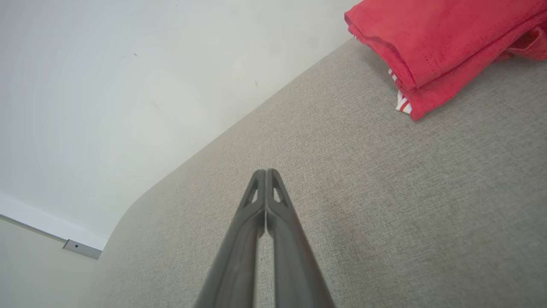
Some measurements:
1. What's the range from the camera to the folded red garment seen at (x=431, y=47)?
~14.7 centimeters
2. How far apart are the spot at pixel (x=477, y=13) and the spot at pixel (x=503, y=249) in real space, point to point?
~15.9 centimeters
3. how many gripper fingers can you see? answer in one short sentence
there are two gripper fingers.
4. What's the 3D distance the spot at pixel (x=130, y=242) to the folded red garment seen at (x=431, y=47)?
~53.0 centimeters
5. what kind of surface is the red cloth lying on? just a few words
a grey fabric surface
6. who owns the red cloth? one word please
unknown
